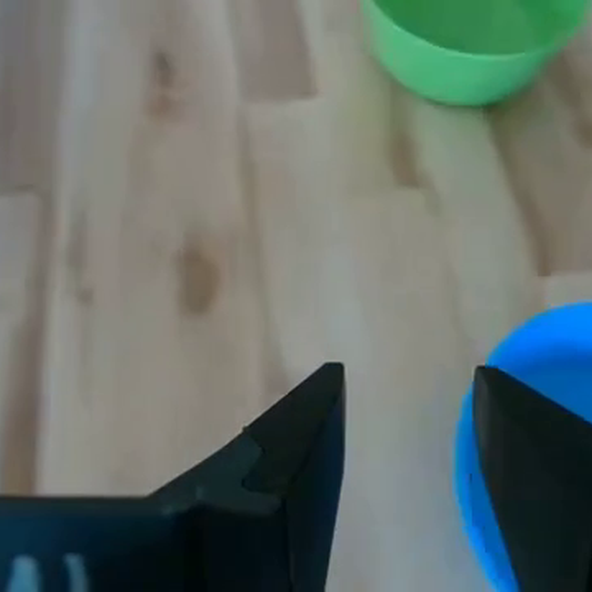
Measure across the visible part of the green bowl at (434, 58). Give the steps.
Physical size ≈ 8.9 cm
Opposite edges: (375, 53), (555, 53)
Size in the image = 555 - 375 = 180 px
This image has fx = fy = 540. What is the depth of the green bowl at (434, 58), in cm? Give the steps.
Depth = focal length × physical size / size in the image = 540 × 8.9 / 180 = 26.7 cm
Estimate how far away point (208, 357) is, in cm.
22.5
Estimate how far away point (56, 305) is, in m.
0.229
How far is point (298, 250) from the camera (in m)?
0.248
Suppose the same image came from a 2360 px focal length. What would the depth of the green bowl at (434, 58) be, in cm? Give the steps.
Depth = focal length × physical size / size in the image = 2360 × 8.9 / 180 = 116.7 cm
